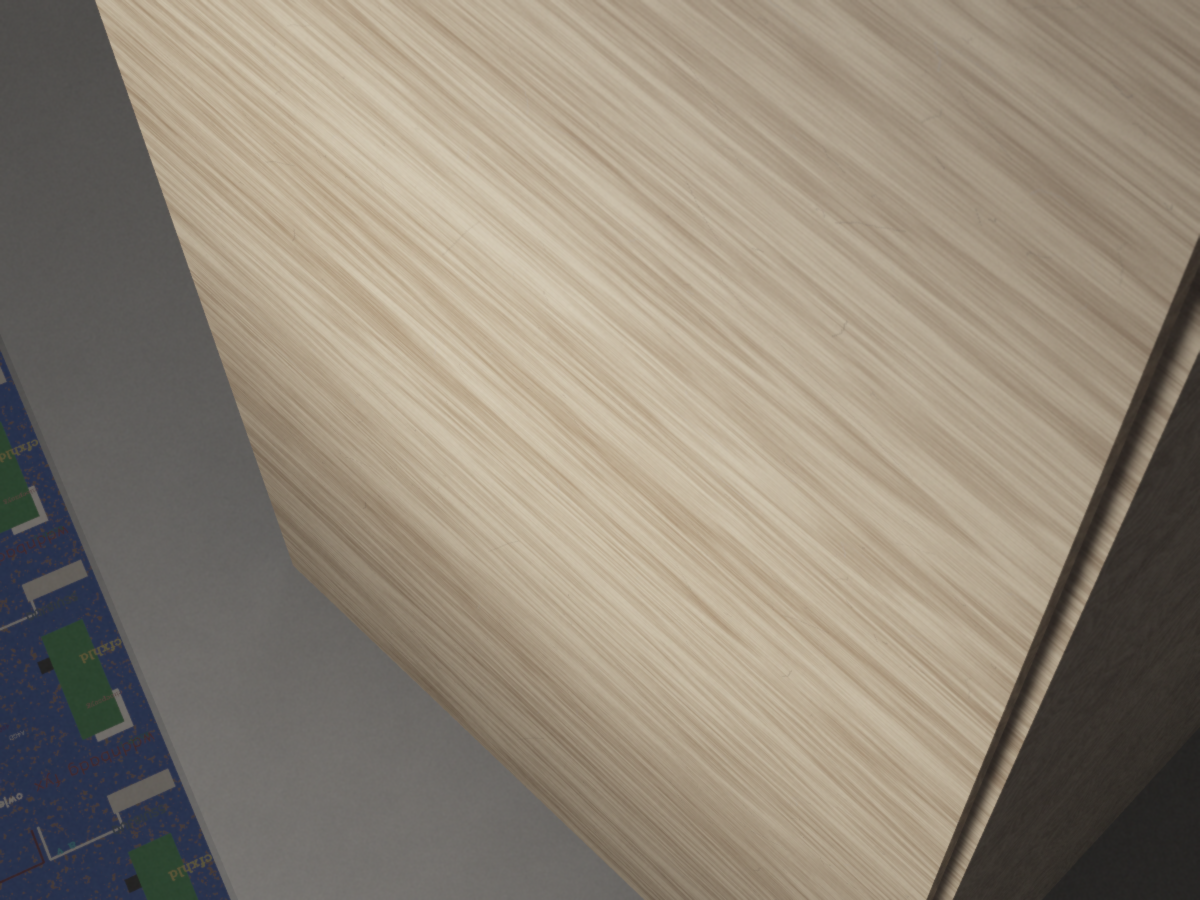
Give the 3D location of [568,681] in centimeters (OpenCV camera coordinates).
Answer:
(-0.7, 5.5, 57.1)

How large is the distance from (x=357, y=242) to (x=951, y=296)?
0.187 m

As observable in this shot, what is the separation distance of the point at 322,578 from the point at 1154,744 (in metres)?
0.248

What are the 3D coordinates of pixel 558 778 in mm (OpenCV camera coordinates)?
(-11, 90, 658)

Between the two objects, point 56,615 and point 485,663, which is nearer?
point 485,663

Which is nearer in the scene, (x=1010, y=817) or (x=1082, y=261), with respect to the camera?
(x=1082, y=261)

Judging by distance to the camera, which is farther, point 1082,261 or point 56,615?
point 56,615

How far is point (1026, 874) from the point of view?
0.576 metres

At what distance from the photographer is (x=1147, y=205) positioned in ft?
0.796

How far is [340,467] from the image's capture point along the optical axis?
0.593m

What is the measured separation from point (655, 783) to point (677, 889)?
76mm

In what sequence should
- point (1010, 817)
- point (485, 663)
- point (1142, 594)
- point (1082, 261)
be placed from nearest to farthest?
point (1082, 261) < point (1142, 594) < point (1010, 817) < point (485, 663)

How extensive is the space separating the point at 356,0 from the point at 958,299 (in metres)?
0.123

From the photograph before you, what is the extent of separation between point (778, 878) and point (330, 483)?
15.5 centimetres

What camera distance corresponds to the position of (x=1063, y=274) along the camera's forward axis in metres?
0.265

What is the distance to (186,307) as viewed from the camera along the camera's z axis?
771 millimetres

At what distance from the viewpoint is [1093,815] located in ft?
2.019

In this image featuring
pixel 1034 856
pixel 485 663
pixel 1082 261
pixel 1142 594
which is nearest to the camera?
pixel 1082 261

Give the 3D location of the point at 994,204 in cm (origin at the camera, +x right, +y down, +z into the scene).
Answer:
(4.4, -2.7, 26.5)

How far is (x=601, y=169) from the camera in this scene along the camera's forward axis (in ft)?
1.119

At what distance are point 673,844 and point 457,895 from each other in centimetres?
10.3

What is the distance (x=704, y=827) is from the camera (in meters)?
0.571

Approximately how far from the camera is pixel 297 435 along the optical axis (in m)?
0.604
